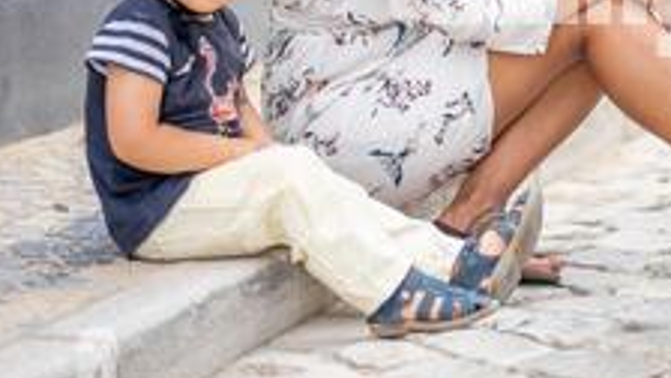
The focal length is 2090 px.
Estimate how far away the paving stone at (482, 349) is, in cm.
385.4
